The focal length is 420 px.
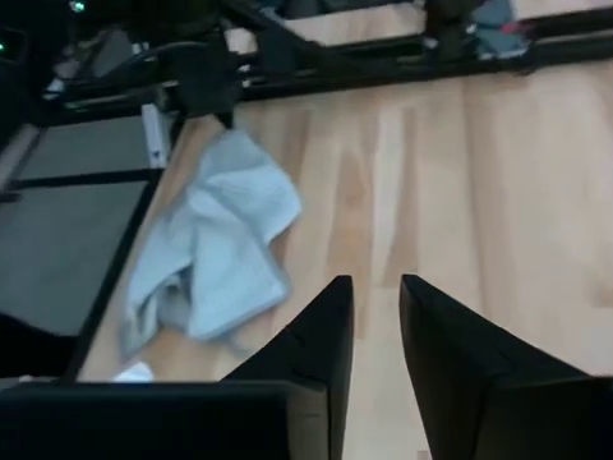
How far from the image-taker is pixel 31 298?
5.575 feet

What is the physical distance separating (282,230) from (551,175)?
0.272m

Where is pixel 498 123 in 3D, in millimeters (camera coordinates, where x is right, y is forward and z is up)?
(210, 434, 116)

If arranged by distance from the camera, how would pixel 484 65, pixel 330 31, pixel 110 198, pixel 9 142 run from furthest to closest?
pixel 9 142, pixel 110 198, pixel 330 31, pixel 484 65

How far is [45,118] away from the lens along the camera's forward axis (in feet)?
2.217

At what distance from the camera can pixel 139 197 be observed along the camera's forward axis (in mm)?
532

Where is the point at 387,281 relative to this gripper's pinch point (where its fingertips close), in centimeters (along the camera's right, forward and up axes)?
(5.3, 26.4, -2.9)

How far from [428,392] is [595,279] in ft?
1.035

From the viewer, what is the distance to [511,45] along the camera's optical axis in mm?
455

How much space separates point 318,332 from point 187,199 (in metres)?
0.385

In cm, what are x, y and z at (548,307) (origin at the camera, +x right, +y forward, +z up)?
(19.5, 31.8, -6.2)

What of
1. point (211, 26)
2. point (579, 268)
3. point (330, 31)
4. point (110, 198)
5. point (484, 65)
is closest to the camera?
point (579, 268)

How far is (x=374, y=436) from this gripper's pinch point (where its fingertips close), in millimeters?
243

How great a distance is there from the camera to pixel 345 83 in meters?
0.530

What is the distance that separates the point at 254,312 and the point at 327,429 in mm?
324

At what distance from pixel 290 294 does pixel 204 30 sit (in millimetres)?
280

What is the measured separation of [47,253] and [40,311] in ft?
0.901

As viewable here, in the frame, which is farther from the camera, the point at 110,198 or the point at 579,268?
the point at 110,198

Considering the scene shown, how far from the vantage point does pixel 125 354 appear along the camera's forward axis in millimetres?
409

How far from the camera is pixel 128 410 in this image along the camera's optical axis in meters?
0.037

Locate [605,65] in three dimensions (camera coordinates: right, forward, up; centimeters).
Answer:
(33.8, 43.6, 18.6)

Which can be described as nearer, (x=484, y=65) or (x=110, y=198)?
(x=484, y=65)

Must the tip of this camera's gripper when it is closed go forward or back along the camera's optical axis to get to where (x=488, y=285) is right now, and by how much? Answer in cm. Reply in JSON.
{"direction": "forward", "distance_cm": 23.5}

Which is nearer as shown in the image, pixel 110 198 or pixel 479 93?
pixel 479 93

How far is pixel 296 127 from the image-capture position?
1.717ft

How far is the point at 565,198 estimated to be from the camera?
0.364 m

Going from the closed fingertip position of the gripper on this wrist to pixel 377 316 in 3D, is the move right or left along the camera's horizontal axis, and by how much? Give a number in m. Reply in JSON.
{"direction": "right", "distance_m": 0.042}
